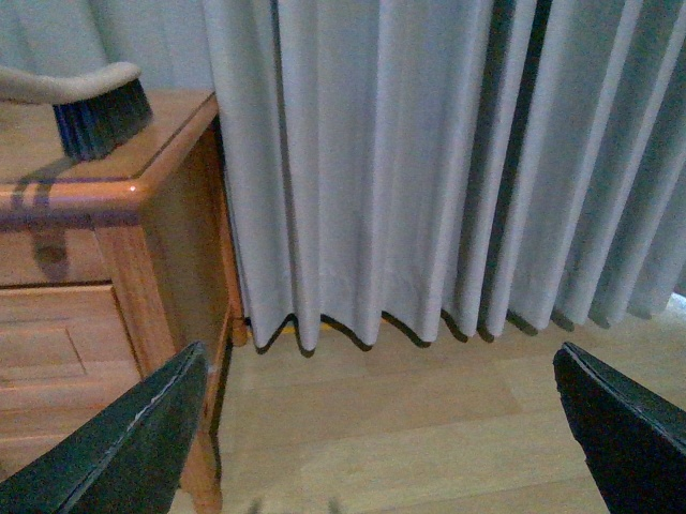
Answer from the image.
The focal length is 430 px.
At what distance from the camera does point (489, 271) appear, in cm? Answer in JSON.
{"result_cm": 90.6}
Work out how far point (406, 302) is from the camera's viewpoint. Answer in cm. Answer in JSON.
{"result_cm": 90.6}
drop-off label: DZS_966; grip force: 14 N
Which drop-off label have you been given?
The drop-off label you have been given is DZS_966.
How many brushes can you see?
You can see one brush.
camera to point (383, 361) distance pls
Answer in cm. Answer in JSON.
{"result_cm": 89.9}
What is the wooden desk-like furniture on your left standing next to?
It is standing next to the grey curtain.
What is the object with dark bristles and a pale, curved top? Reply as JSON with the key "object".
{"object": "brush"}
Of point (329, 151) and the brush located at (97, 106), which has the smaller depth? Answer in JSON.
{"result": "brush located at (97, 106)"}
